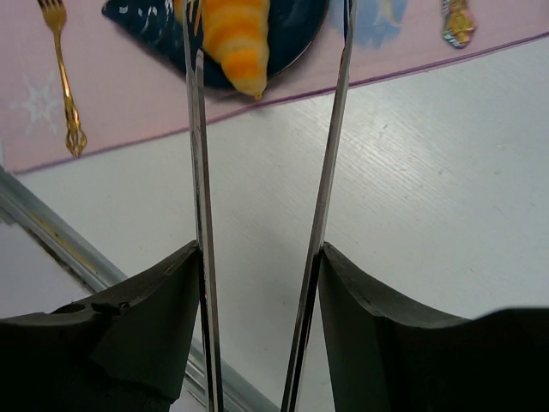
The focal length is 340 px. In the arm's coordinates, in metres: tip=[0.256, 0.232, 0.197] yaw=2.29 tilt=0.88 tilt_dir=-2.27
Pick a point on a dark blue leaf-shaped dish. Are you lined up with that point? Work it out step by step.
Dark blue leaf-shaped dish: at (149, 21)
Where the gripper would land if lowered vertically: (301, 224)
Error right in the image ≈ -0.143 m
Error up in the image ≈ 0.193 m
Image right, in the arm's axes = (cos(yaw), sin(yaw)) = (cos(2.29), sin(2.29)) = (-0.659, 0.752)
Image up, in the arm's axes = (-sin(yaw), cos(yaw)) = (-0.752, -0.659)
Move = error right · image right + error up · image up = -0.143 · (-0.659, 0.752) + 0.193 · (-0.752, -0.659) = (-0.051, -0.235) m
Target = tip + move = (0.256, 0.232) + (-0.051, -0.235) = (0.205, -0.003) m
Distance to move = √((-0.051)² + (-0.235)²) = 0.240 m
Lined up (within 0.02 m)? 0.240 ≥ 0.02, so no
